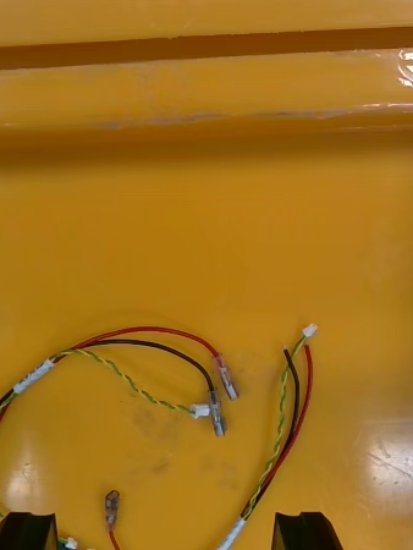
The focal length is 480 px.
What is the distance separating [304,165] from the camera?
0.203 meters

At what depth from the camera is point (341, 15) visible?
0.131 metres

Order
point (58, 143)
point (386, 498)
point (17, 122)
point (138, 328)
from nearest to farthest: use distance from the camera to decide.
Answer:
point (17, 122), point (58, 143), point (138, 328), point (386, 498)

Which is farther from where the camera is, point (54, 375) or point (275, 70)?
point (54, 375)

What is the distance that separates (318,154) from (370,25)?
0.236 ft

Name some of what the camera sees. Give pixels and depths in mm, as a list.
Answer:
- yellow bin [177, 208]: 203 mm

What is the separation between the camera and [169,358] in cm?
22.0

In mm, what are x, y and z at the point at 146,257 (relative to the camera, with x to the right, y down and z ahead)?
(-26, -8, 208)

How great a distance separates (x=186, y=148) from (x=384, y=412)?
154mm

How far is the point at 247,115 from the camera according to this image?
137mm

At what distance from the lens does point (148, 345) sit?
21.8cm

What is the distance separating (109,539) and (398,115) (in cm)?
23.6

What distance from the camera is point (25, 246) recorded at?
203 millimetres

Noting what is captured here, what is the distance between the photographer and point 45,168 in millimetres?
195

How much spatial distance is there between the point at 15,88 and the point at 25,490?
196 millimetres

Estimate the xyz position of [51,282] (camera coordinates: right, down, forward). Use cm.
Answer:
(-6.8, 0.4, 20.8)

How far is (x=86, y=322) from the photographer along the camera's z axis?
0.213 metres

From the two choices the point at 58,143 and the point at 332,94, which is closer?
the point at 332,94
